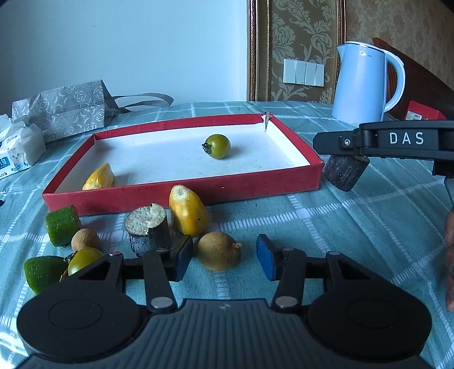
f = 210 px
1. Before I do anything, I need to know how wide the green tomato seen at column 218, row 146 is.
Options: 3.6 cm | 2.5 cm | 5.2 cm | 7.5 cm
3.6 cm
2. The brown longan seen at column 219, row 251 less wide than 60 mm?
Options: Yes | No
Yes
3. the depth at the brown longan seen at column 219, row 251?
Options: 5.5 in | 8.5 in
5.5 in
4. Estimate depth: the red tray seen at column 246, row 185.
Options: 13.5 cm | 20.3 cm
20.3 cm
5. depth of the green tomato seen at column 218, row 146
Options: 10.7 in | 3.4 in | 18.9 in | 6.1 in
10.7 in
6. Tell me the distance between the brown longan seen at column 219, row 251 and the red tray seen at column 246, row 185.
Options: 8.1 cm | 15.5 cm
8.1 cm
